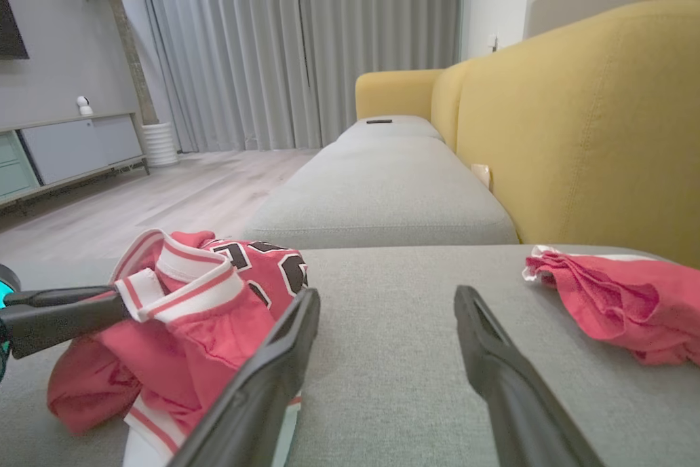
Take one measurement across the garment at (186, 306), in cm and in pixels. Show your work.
Physical size ≈ 13.8 cm
Edges: (98, 423), (236, 241)
Size in pixels = √((236 - 98)² + (423 - 241)²) = 228 px
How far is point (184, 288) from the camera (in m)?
0.160
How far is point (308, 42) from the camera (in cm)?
323.0
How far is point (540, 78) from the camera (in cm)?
60.8
